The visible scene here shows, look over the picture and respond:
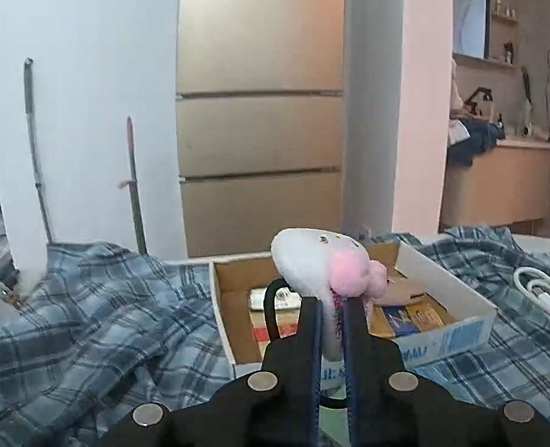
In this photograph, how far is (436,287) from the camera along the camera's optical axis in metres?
0.39

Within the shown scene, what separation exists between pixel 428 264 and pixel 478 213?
4.355 feet

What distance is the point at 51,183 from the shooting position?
4.836ft

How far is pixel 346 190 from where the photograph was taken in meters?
1.81

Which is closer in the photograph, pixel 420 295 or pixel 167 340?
pixel 167 340

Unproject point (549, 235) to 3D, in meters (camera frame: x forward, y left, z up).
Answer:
(1.805, -1.628, -0.084)

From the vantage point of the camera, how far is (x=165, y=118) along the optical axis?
1.51 m

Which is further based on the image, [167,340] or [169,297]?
[169,297]

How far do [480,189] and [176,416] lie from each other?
5.482 ft

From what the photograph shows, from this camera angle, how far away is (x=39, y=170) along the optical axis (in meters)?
1.44

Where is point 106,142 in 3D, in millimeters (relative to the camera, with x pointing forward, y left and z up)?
(1482, 739, 341)

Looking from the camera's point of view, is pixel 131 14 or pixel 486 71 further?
pixel 486 71

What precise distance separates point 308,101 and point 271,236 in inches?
17.74

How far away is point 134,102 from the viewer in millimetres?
1457

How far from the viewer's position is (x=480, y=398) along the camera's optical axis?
243 millimetres

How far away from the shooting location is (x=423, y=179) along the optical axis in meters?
1.39

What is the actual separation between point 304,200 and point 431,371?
0.95m
